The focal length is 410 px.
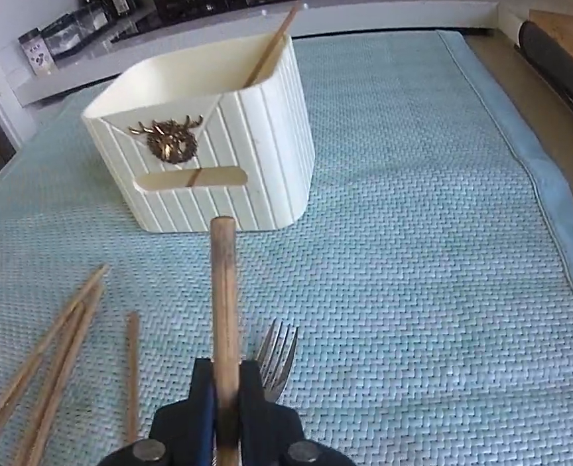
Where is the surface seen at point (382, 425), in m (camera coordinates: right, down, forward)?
(0.057, 0.105, 0.207)

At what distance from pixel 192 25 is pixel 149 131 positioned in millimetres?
550

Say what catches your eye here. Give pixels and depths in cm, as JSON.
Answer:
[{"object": "teal mat", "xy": [430, 334], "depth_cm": 24.3}, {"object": "metal fork", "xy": [274, 354], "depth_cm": 25.1}, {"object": "holder", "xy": [231, 162], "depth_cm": 28.8}]

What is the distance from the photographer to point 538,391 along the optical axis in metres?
0.20

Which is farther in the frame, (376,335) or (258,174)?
(258,174)

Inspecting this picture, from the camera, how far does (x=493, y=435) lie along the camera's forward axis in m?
0.19

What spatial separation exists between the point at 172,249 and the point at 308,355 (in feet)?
0.53

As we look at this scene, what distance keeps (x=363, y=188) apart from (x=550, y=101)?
0.32 m

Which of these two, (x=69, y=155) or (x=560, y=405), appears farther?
(x=69, y=155)

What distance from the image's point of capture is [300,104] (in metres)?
0.33

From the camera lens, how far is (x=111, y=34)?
2.944 ft

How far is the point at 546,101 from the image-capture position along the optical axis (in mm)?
424

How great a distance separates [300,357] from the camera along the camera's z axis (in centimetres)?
24.9

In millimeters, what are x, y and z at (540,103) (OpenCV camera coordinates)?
(323, -163, 421)

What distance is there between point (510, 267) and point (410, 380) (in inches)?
4.66

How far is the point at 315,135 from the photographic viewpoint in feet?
1.42

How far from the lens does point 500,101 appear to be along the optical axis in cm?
43.2

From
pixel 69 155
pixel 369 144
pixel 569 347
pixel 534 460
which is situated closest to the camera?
pixel 534 460
